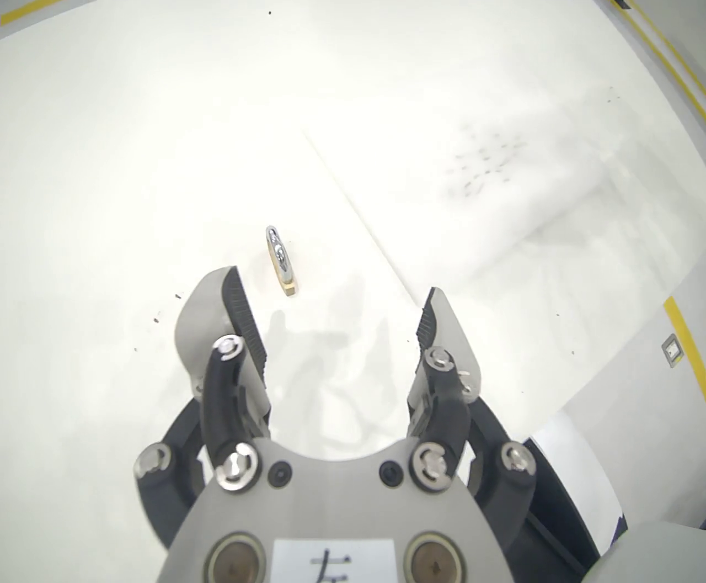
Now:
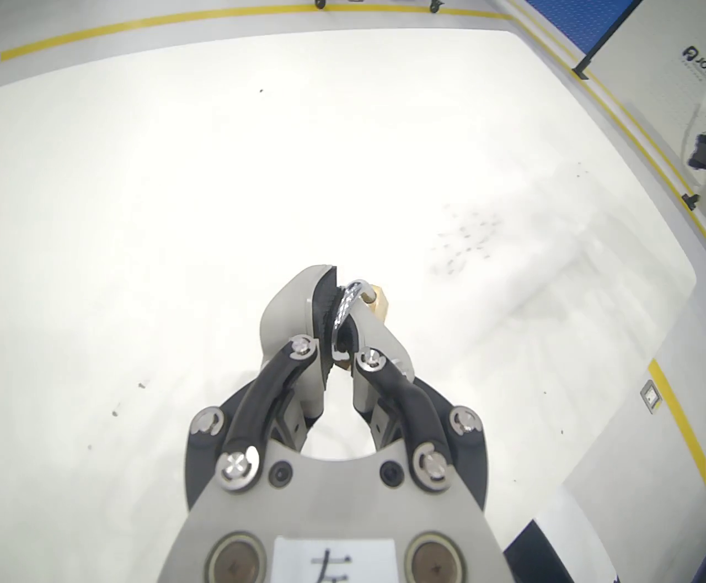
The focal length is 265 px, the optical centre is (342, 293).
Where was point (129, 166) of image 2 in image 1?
[147, 96]
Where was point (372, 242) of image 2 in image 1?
[387, 164]
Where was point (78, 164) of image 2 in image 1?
[100, 98]
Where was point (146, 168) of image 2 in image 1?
[164, 96]
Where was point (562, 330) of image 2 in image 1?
[581, 256]
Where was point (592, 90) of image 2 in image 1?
[633, 20]
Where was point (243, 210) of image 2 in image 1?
[258, 134]
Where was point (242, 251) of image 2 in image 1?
[260, 174]
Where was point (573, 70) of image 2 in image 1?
[615, 0]
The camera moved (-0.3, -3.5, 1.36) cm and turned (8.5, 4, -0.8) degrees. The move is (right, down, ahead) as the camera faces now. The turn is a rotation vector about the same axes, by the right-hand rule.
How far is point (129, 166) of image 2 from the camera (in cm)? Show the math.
Same point in image 1: (147, 96)
Lens distortion: too large to triangulate
Depth: about 22.0 cm
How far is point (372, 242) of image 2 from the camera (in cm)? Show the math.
Same point in image 1: (387, 164)
Lens distortion: small
Without the rotation = (387, 164) rotated by (-8.5, -4, 0.8) degrees = (368, 211)
Shift in y = 211 - 242 = -31 px
Pixels from centre = 211 - 293 = -82 px
Depth = (focal length * move down - pixels from centre * move ahead) / shift = (265 * (-3.5) - (-82) * 1.36) / (-31) = (-927.5 - (-111.52)) / (-31) = -815.98 / (-31) = 26.3 cm
